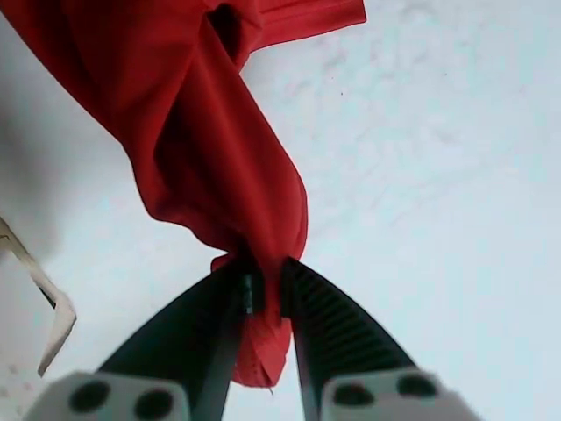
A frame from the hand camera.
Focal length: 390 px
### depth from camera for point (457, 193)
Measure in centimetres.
~27.9 cm

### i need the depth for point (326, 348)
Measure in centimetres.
~9.2 cm

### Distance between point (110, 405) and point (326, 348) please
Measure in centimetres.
~4.6 cm

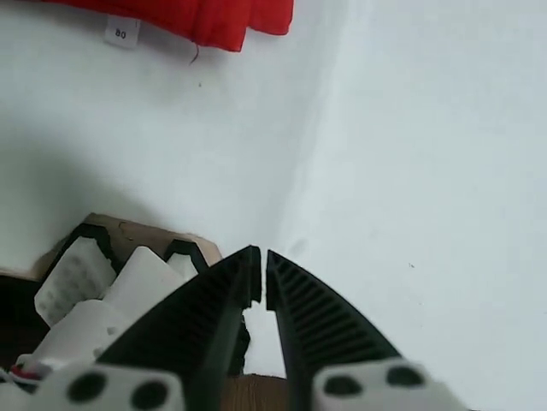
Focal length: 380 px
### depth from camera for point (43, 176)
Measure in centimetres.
~20.9 cm

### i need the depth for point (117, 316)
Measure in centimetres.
~18.7 cm

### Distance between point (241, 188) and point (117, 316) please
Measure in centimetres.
~8.7 cm

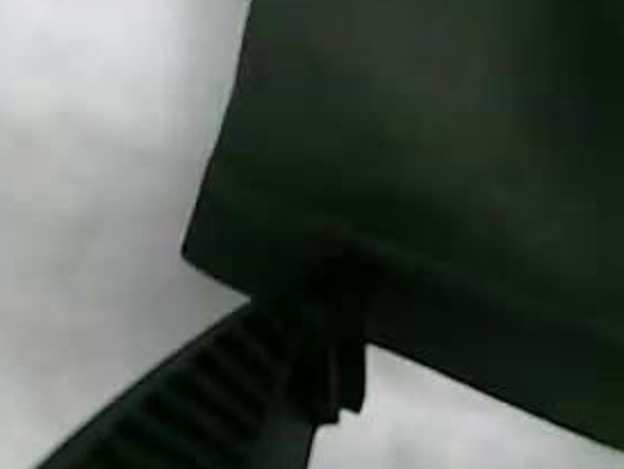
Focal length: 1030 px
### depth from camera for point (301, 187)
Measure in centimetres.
~13.0 cm

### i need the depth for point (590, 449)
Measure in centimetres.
~15.4 cm

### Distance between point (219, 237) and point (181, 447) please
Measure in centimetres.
~4.2 cm

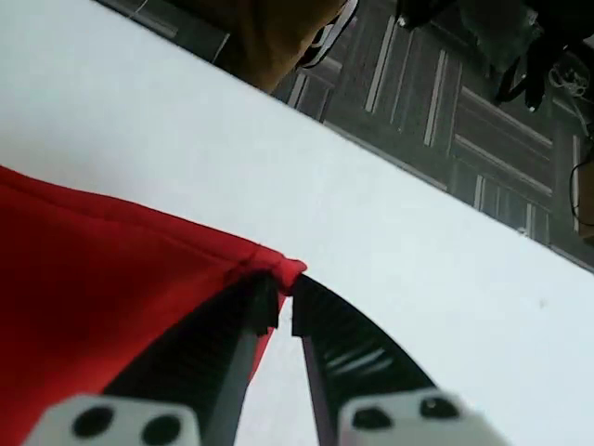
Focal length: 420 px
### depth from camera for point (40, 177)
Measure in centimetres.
~25.2 cm

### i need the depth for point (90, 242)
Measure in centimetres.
~21.7 cm

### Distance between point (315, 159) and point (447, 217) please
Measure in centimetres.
~13.4 cm

